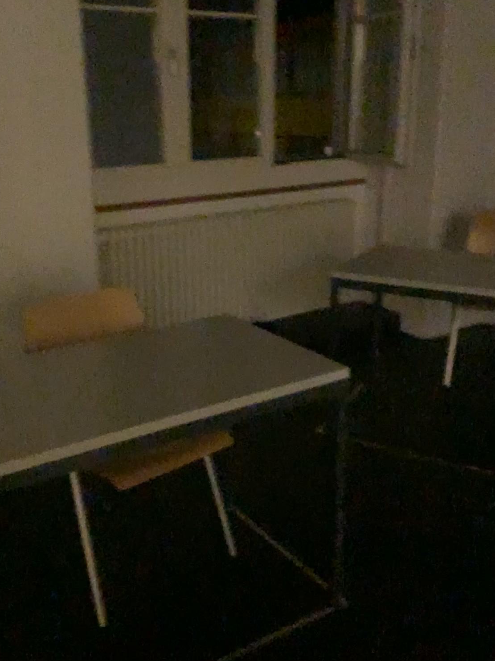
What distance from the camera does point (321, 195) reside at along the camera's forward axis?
420 centimetres

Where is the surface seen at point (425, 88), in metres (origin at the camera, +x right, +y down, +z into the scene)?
(0.99, -1.34, 3.94)

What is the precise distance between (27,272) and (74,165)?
1.51ft

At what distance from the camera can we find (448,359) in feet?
13.1

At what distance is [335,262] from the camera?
4.21 m

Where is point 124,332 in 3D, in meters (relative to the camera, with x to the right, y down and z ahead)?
(-0.39, 0.01, 2.29)

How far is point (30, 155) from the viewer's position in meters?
2.68

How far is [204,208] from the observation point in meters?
3.68

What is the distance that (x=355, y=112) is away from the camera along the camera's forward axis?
169 inches

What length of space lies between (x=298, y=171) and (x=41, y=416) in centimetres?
283

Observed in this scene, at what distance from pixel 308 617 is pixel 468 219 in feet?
9.35

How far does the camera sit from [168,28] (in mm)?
3430

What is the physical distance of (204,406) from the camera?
1.70 meters

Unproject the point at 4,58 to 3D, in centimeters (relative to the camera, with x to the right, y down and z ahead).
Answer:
(-89, -99, 253)

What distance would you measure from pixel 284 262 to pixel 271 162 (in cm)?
58

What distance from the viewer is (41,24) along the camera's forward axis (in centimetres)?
257

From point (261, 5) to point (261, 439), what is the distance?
227 cm

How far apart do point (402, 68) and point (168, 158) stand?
56.2 inches
